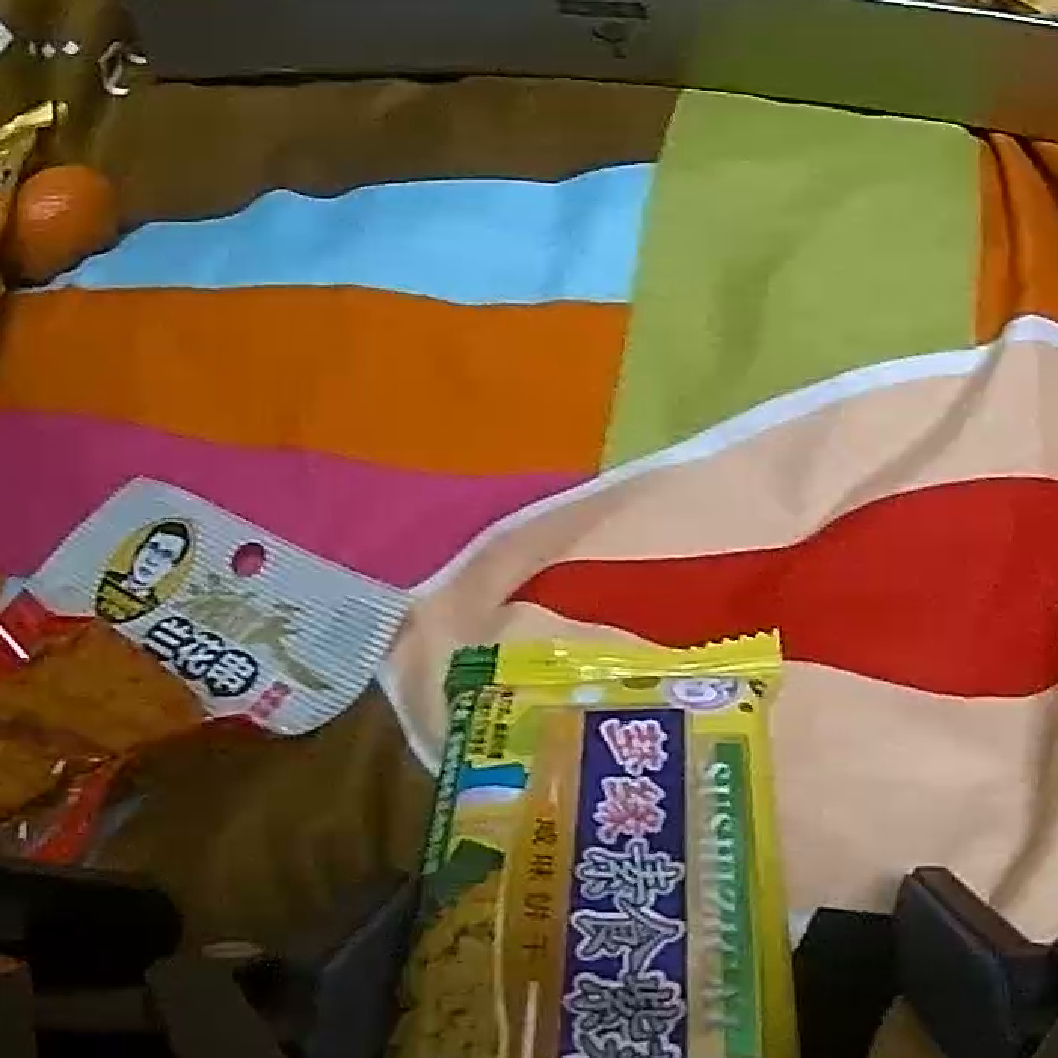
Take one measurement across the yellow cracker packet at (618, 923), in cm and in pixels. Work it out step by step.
Actual size ≈ 4.4 cm
Endpoints: (419, 929), (787, 918)
Size in the image = sqrt((787 - 419)^2 + (929 - 918)^2) = 368 px
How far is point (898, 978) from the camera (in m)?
0.128
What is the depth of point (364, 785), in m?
0.168
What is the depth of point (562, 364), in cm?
23.7
